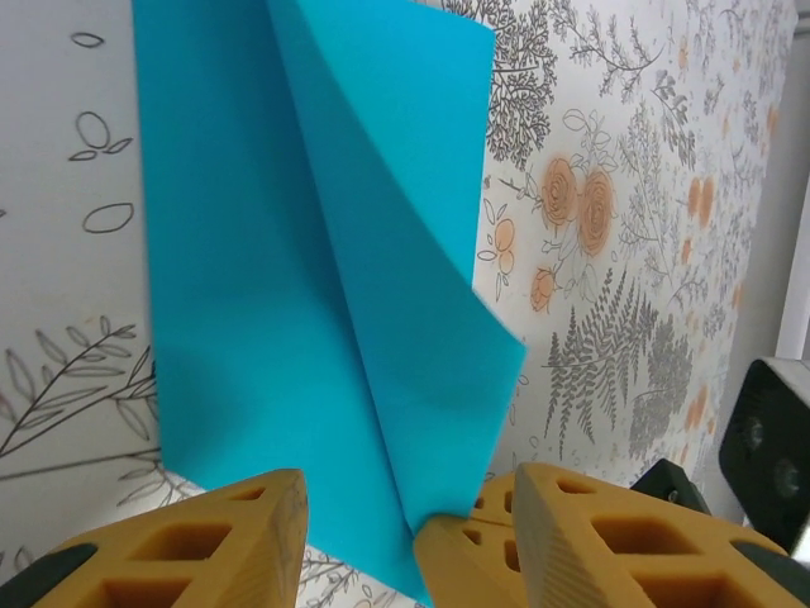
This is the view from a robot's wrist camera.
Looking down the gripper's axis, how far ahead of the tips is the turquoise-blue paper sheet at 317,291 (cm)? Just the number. 3.6
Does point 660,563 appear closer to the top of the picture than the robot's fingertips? no
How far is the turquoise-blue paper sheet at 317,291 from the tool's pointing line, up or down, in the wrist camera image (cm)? up by 2.5
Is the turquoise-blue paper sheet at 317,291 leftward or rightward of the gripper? left
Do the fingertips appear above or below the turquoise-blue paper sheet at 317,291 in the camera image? below
